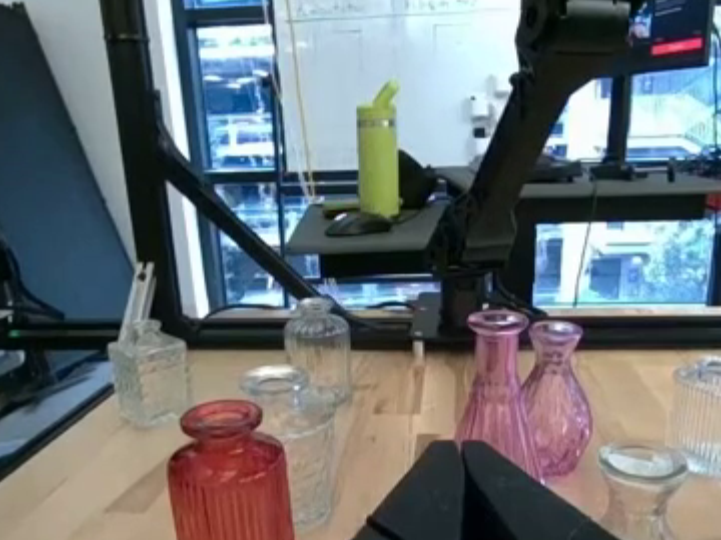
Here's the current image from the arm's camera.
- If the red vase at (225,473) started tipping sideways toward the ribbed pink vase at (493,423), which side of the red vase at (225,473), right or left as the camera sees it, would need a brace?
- Right.
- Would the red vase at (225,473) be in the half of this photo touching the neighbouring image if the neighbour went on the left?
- Yes.
